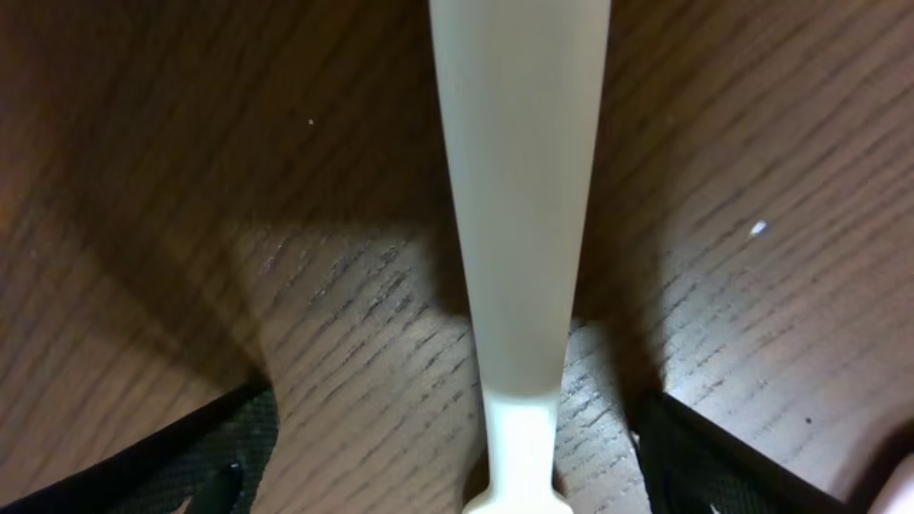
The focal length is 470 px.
The distance between the lens and the white spoon is 6 centimeters.
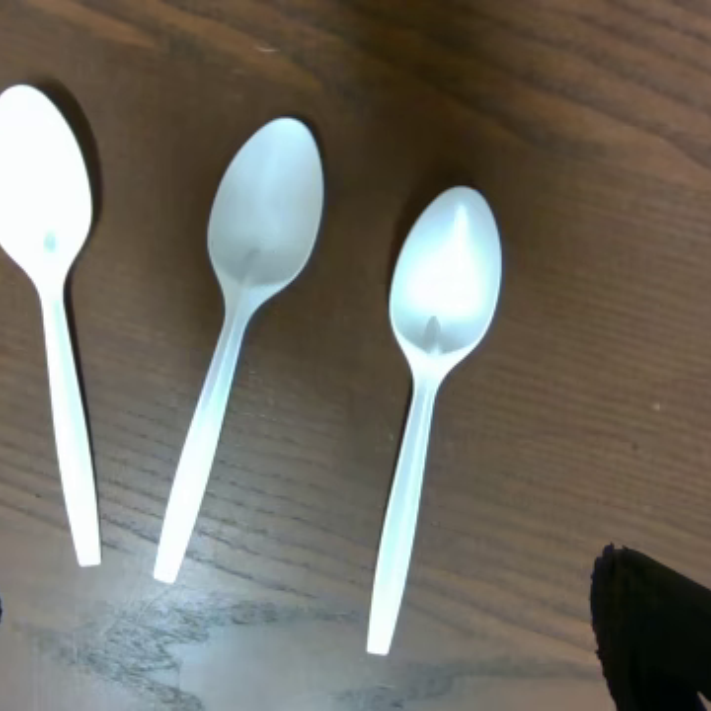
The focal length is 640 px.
The distance between the lens and the white plastic spoon at column 32, row 168 is 22 centimeters.
